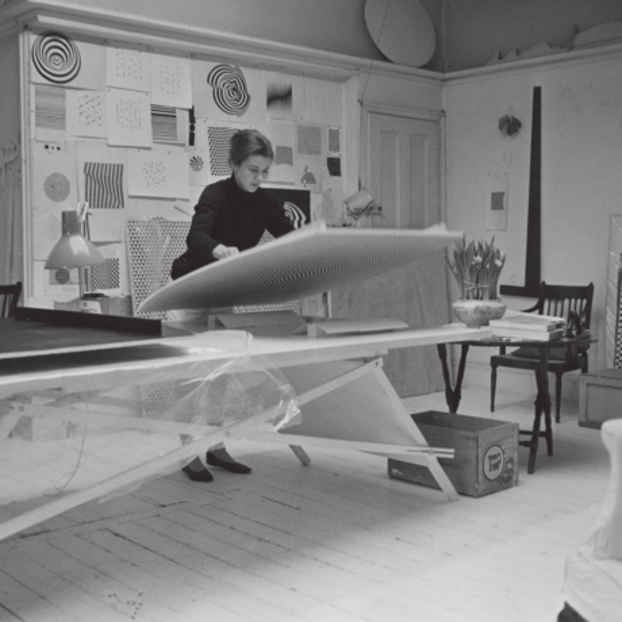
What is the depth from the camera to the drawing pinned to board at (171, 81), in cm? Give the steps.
Edges: (171, 56), (171, 107)
Real size across the view ~ 30.4 cm
Size in pixels = 107 - 56 = 51 px
Focal length ~ 860 px
Depth = focal length * real size / size in pixels = 860 * 30.4 / 51 = 512.6 cm
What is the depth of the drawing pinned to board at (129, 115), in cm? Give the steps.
Edges: (128, 90), (128, 147)
Real size across the view ~ 32.8 cm
Size in pixels = 147 - 90 = 57 px
Depth = focal length * real size / size in pixels = 860 * 32.8 / 57 = 494.9 cm
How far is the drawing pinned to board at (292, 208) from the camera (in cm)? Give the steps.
Edges: (274, 187), (300, 228)
Real size across the view ~ 32.7 cm
Size in pixels = sqrt((300 - 274)**2 + (228 - 187)**2) = 49 px
Depth = focal length * real size / size in pixels = 860 * 32.7 / 49 = 573.9 cm
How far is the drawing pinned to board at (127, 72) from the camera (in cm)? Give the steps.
Edges: (127, 49), (127, 89)
Real size across the view ~ 23.4 cm
Size in pixels = 89 - 49 = 40 px
Depth = focal length * real size / size in pixels = 860 * 23.4 / 40 = 503.1 cm
